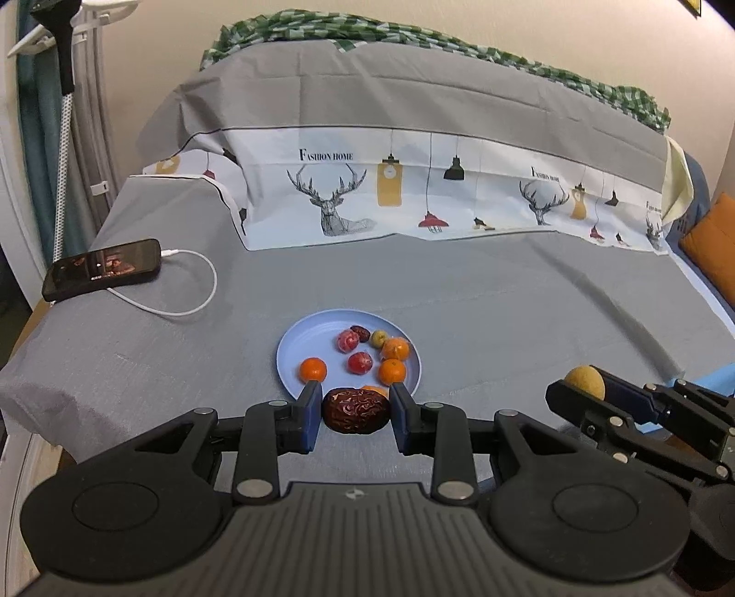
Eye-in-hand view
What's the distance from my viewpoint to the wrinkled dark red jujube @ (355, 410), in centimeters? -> 13.3 centimeters
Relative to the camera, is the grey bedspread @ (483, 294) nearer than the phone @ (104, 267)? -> no
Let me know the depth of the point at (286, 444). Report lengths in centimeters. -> 9.7 centimeters
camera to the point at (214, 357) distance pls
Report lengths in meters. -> 0.380 meters
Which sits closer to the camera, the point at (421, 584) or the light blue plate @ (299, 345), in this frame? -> the point at (421, 584)
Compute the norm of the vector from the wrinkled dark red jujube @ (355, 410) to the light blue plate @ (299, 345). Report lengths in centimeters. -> 36.4 centimeters
